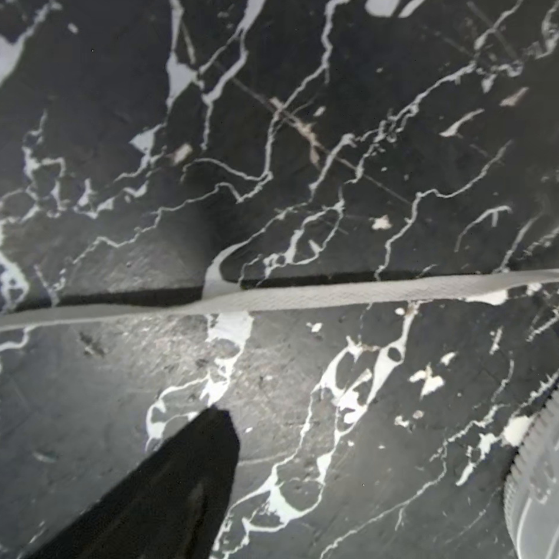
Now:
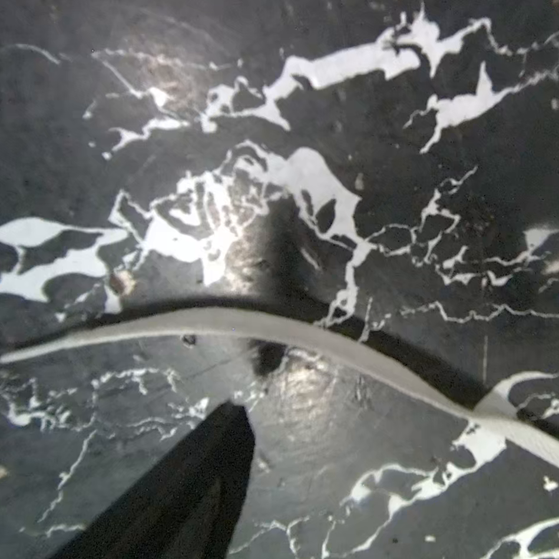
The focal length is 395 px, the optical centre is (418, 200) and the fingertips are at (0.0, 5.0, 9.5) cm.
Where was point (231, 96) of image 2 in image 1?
out of view
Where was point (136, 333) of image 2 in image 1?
out of view
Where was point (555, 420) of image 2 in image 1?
[277, 274]
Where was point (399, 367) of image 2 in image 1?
[104, 306]
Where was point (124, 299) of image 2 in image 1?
out of view
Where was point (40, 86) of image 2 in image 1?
out of view
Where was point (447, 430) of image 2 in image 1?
[192, 334]
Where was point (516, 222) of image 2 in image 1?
[117, 137]
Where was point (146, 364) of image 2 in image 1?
out of view
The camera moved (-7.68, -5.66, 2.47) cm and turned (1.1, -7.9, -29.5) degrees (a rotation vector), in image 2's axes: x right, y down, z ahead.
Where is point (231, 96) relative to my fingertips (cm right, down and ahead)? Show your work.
Match in image 1: out of view, so can't triangulate
Depth ≈ 8.8 cm
Right of the camera = (x − centre x) × depth ÷ focal length = (231 − 418) × 8.8 ÷ 395 = -4.2 cm
Down from the camera = (y − centre y) × depth ÷ focal length = (96 − 200) × 8.8 ÷ 395 = -2.3 cm
From the fingertips = (right, down, depth) − fingertips = (-4.2, -2.3, 8.8) − (0.0, 5.0, 9.5) = (-4.2, -7.3, -0.7) cm
Would the fingertips close on that exact spot? no
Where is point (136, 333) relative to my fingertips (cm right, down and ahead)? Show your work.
Match in image 1: out of view, so can't triangulate
Depth ≈ 10.2 cm
Right of the camera ≈ -7.3 cm
Down from the camera ≈ 3.2 cm
From the fingertips = (right, down, depth) − fingertips = (-7.3, 3.2, 10.2) − (0.0, 5.0, 9.5) = (-7.3, -1.8, 0.7) cm
Would the fingertips close on that exact spot? no
